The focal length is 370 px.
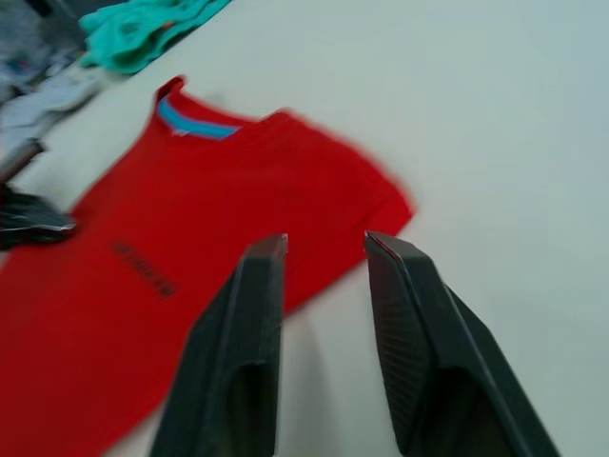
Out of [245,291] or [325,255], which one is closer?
[245,291]

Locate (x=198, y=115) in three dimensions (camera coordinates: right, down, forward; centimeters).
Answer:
(-7.2, -7.4, 25.1)

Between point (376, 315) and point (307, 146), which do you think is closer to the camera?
point (376, 315)

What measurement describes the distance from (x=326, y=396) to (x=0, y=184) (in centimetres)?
27.1

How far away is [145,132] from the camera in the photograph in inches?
10.90

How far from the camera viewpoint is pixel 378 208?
0.145 metres

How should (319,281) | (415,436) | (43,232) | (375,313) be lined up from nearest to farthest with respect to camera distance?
(415,436)
(375,313)
(319,281)
(43,232)

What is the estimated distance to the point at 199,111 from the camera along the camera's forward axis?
0.834 ft

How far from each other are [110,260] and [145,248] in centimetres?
2.2

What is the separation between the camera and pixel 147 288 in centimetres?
17.1

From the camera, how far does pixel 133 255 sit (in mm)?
188

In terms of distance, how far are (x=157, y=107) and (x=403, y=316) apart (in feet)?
0.866

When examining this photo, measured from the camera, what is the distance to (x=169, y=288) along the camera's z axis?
0.166 m

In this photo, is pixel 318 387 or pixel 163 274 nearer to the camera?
pixel 318 387

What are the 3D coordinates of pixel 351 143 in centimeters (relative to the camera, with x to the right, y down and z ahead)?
(2.3, -4.0, 18.2)

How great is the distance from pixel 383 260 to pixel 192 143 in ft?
0.611

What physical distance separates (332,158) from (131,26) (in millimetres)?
392

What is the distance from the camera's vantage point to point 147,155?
25.2cm

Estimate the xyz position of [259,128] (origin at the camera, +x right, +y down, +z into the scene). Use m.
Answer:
(-0.026, -0.056, 0.212)

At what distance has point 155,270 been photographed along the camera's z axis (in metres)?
0.176

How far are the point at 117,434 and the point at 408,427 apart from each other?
12.1cm

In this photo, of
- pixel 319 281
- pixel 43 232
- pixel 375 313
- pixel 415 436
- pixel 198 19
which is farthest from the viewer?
pixel 198 19

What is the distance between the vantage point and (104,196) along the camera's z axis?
25.0 cm
